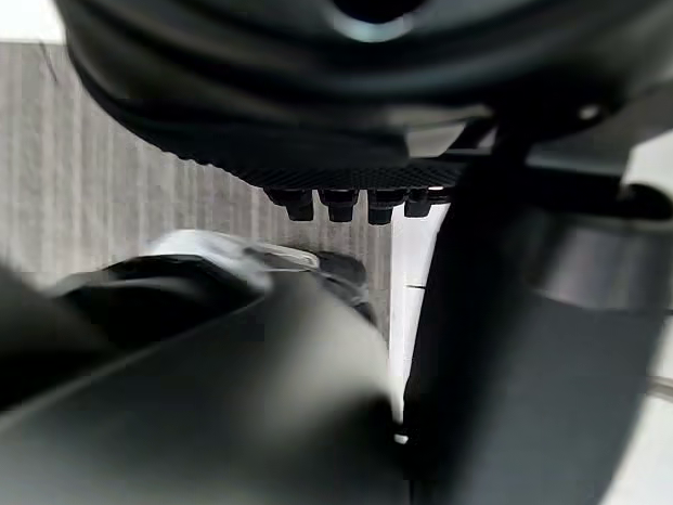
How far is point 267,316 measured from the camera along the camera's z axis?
0.072 m

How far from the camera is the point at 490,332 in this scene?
0.046 metres

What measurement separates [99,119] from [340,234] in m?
0.441

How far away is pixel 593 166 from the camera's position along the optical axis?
4.6cm

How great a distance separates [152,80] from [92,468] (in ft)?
0.177

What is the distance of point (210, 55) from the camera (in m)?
0.047

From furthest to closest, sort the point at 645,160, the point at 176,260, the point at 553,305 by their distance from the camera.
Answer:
1. the point at 645,160
2. the point at 176,260
3. the point at 553,305

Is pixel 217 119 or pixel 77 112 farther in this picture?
pixel 77 112

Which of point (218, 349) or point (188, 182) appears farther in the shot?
point (188, 182)

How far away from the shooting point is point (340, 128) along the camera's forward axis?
0.178ft

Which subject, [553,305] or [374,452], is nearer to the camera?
[553,305]

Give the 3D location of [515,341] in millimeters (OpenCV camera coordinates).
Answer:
(25, 12, 43)

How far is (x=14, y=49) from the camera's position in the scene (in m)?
0.550

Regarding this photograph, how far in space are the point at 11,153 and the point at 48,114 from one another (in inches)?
3.50

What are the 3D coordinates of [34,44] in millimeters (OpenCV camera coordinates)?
(-497, -341, 553)

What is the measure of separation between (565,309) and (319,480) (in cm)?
4.8

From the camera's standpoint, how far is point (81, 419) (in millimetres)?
43

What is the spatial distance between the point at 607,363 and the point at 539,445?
0.051 ft

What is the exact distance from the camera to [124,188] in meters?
0.560

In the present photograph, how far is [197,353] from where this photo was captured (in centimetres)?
6.2

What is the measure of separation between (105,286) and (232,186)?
1.688 ft

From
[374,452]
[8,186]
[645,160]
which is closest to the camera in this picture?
[374,452]

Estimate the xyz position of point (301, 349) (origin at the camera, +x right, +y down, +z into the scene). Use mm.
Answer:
(-7, 21, 68)
